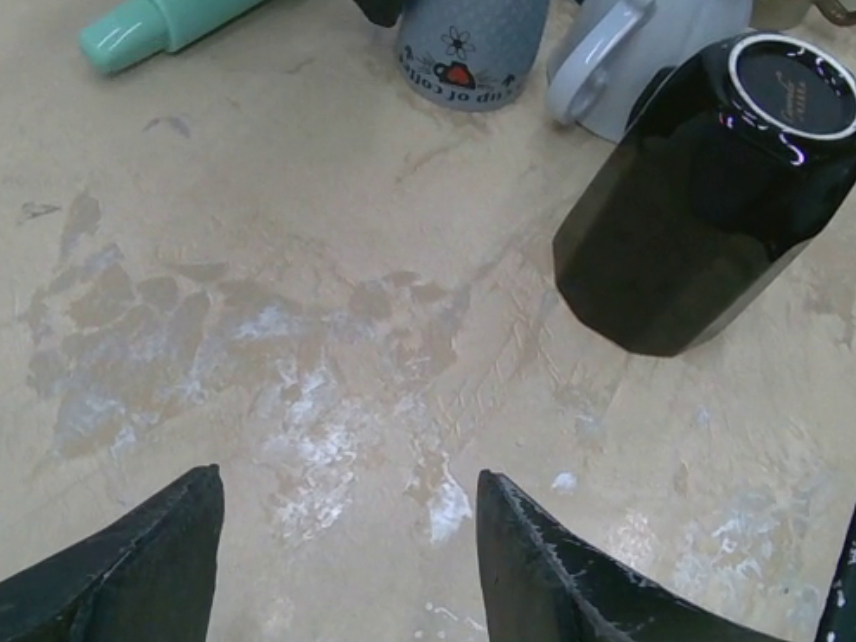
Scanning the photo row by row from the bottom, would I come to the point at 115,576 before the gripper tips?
yes
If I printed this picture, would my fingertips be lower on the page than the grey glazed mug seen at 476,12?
yes
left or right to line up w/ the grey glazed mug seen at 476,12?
right
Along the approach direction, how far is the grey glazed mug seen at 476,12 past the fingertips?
248 mm
